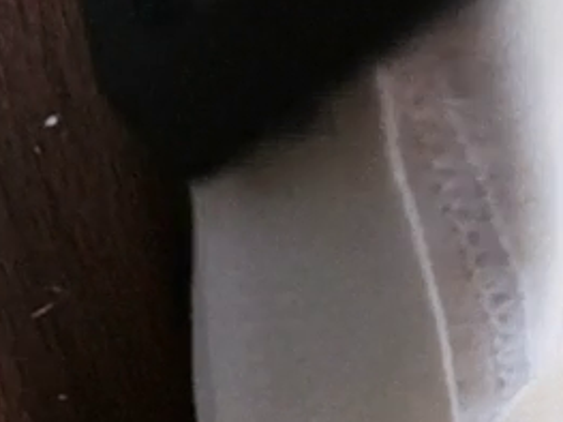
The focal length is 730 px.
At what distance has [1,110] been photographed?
75mm

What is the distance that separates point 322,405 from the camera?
0.209 ft

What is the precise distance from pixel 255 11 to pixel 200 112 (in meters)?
0.013

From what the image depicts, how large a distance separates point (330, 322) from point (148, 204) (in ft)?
0.105

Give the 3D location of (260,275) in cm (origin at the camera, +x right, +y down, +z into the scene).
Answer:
(-0.2, 0.6, 6.5)

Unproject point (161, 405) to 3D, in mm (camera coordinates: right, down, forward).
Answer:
(-15, 25, 89)

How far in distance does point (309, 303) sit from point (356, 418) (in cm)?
1.1

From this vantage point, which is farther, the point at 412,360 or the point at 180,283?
the point at 180,283

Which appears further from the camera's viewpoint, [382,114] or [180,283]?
[180,283]

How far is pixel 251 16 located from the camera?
44 mm

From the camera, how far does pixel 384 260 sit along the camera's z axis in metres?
0.060

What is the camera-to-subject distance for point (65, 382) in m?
0.082

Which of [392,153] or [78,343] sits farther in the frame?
[78,343]

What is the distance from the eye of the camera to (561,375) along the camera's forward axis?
0.392 feet

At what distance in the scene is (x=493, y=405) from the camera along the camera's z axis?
0.209 feet

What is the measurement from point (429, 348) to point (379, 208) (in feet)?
0.042

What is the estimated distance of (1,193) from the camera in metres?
0.076

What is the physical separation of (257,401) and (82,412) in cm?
2.8

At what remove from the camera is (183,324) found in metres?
0.090

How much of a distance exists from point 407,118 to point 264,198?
0.014m

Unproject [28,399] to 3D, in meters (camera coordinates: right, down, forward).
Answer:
(-0.029, 0.022, 0.080)
